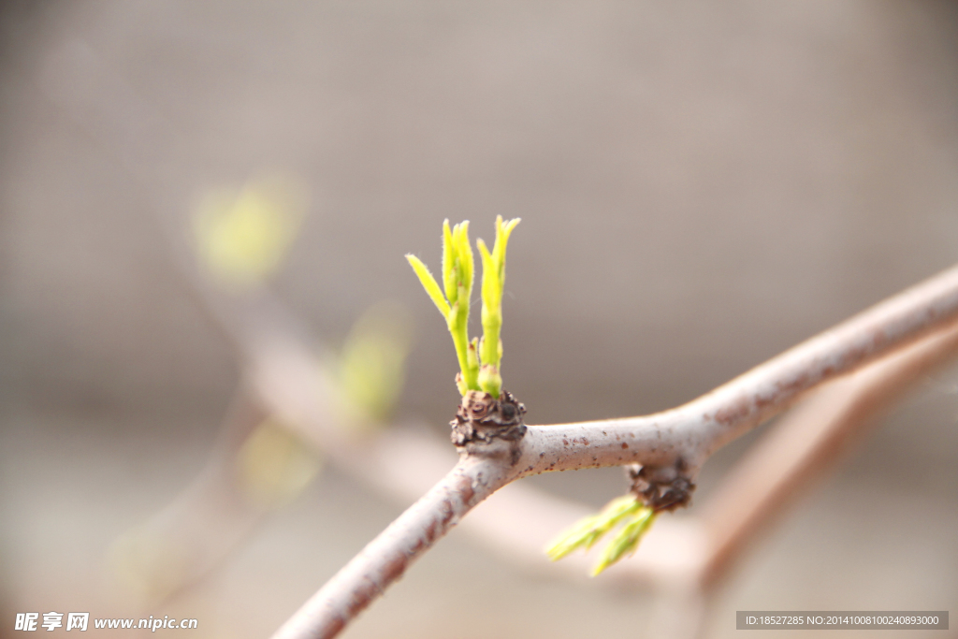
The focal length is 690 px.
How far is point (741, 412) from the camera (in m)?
0.089
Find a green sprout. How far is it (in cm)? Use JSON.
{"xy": [457, 302], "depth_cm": 7.8}
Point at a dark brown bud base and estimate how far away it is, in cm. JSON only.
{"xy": [488, 424], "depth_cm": 7.7}
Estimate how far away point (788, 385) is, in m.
0.090
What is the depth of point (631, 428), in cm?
8.5
